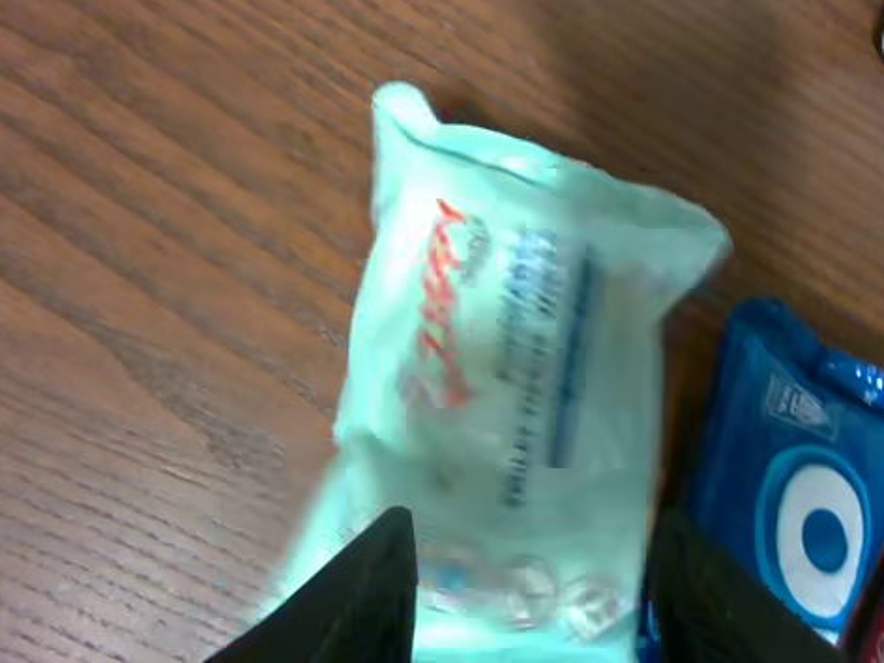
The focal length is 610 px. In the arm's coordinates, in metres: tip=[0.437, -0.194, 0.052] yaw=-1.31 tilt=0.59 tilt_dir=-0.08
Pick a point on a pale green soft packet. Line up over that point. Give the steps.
Pale green soft packet: pixel (499, 418)
Going straight down, the gripper lands at: (495, 508)
Gap right in the picture ≈ 0.000 m
Gap up in the picture ≈ 0.018 m
Picture right, in the arm's axes = (cos(yaw), sin(yaw)) = (cos(-1.31), sin(-1.31)) = (0.258, -0.966)
Picture up, in the arm's axes = (-sin(yaw), cos(yaw)) = (0.966, 0.258)
Move = gap right × picture right + gap up × picture up = 0.000 × (0.258, -0.966) + 0.018 × (0.966, 0.258) = (0.017, 0.005) m
Goal = tip + move = (0.437, -0.194) + (0.017, 0.005) = (0.454, -0.189) m
Length of the move = √(0.017² + 0.005²) = 0.018 m
Lined up before moving (within 0.02 m)? 0.018 < 0.02, so yes
